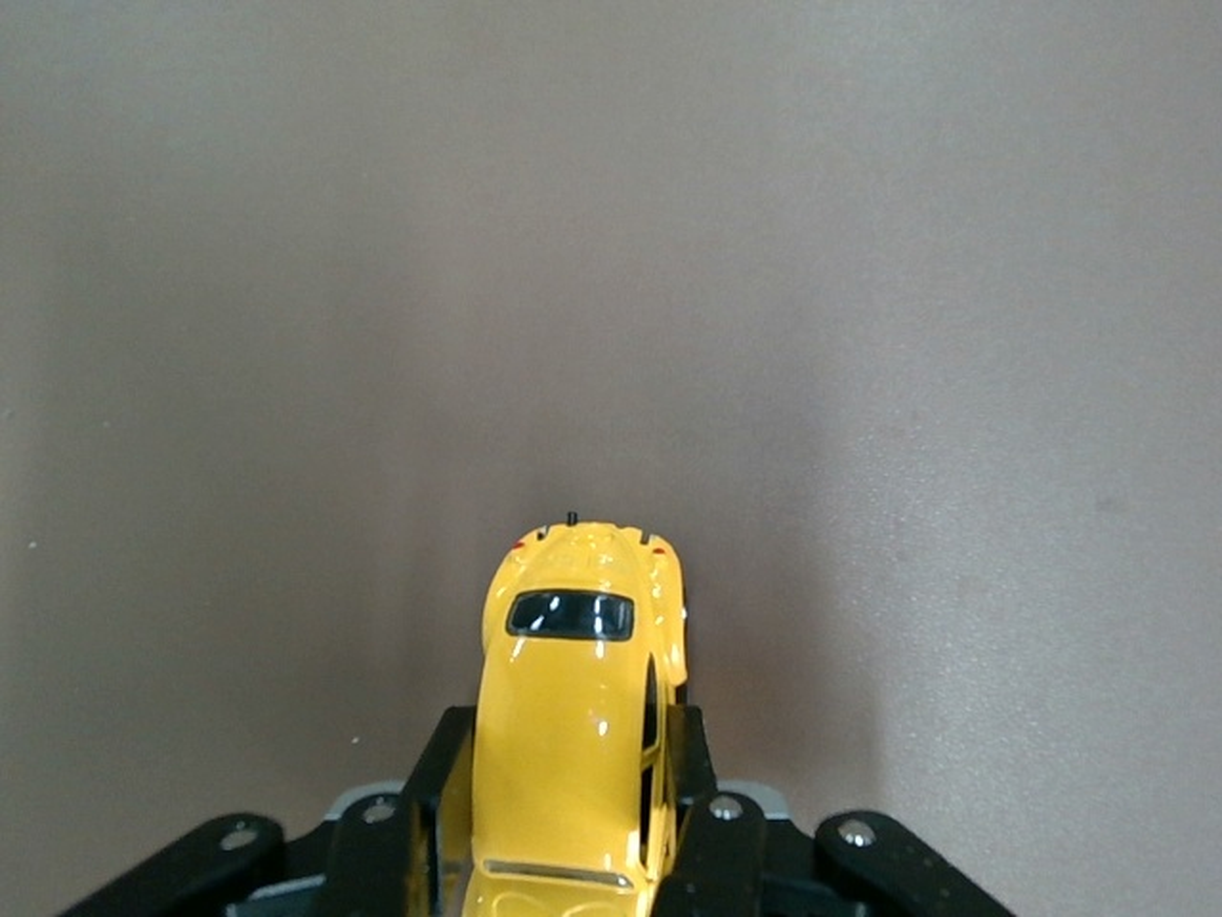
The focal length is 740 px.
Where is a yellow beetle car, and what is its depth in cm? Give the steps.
Location: (583, 612)
Edge pixels: (477, 712), (666, 723)
Apparent size = sqrt((666 - 477)^2 + (723 - 712)^2) = 189 px
Actual size ≈ 3.6 cm
Distance from the camera = focal length * actual size / apparent size = 740 * 3.6 / 189 = 14.1 cm
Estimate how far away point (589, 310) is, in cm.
19.1
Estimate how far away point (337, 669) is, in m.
0.191
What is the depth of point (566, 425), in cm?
18.8
